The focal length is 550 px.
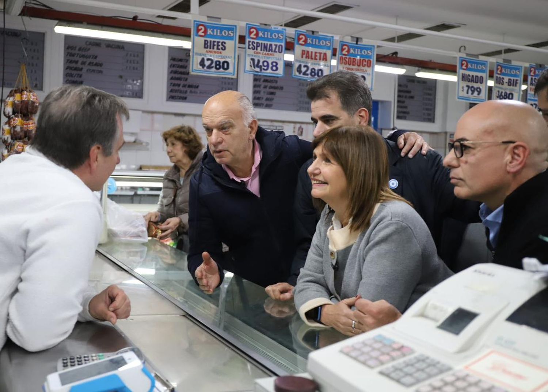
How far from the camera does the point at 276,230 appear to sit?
121 inches

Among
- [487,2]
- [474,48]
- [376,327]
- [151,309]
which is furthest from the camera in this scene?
[474,48]

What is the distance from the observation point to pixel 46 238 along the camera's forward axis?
1.45 meters

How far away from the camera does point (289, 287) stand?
229cm

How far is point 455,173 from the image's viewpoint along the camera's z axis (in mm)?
1769

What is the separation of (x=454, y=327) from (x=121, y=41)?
903 cm

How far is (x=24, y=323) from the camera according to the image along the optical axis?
148cm

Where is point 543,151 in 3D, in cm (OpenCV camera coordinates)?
(81, -13, 166)

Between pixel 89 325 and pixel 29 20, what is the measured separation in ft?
26.1

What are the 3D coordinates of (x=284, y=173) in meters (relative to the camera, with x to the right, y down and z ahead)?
(0.06, -0.13, 3.09)

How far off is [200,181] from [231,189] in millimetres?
196

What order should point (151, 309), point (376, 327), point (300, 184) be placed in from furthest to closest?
point (300, 184) → point (151, 309) → point (376, 327)

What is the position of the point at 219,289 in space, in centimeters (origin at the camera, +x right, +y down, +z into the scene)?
(-23, 40, 238)

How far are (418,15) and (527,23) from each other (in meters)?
1.86

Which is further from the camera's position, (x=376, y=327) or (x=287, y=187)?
(x=287, y=187)

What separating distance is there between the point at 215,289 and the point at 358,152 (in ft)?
2.88

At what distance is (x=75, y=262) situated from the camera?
148cm

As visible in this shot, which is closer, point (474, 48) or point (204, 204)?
point (204, 204)

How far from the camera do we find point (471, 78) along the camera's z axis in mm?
9117

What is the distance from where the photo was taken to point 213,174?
10.00 ft

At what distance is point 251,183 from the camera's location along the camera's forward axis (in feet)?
10.2

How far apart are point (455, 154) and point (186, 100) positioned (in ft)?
27.3

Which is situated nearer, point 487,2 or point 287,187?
point 287,187
